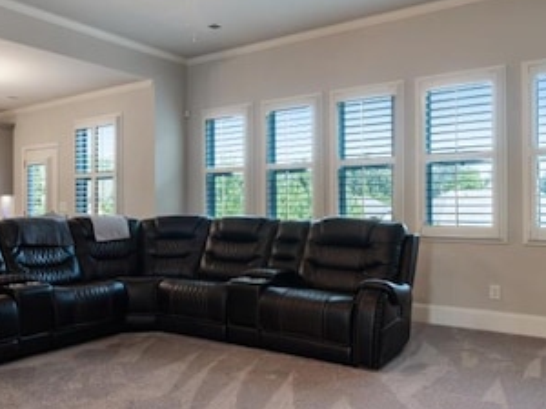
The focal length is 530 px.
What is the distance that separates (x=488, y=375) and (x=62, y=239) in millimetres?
3638

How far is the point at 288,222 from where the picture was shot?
197 inches

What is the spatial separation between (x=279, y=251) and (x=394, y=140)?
1661 millimetres

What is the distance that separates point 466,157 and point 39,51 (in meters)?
4.33

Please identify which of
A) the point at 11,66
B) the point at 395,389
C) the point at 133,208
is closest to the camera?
the point at 395,389

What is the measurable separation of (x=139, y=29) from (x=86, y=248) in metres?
2.53

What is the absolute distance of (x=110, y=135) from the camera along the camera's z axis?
279 inches

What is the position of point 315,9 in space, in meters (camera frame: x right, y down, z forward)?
(0.40, -1.93, 5.31)

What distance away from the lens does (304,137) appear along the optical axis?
600cm

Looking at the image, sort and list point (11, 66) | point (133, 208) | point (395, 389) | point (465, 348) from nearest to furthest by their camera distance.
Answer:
point (395, 389)
point (465, 348)
point (11, 66)
point (133, 208)

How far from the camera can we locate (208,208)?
6.74 meters

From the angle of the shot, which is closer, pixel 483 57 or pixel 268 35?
pixel 483 57

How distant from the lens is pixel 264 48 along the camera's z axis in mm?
6294

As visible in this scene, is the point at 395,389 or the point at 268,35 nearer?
the point at 395,389

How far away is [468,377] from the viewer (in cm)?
364

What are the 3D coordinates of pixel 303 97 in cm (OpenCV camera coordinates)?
(31, -120, 599)

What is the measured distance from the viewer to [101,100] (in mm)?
7117

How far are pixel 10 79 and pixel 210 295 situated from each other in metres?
4.06

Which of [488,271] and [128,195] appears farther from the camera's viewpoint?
[128,195]

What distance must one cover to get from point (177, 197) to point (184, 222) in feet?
4.83

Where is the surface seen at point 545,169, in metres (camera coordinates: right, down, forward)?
(2.28, -0.29, 4.73)

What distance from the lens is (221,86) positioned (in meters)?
6.65

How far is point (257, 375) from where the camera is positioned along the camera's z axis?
3.55m
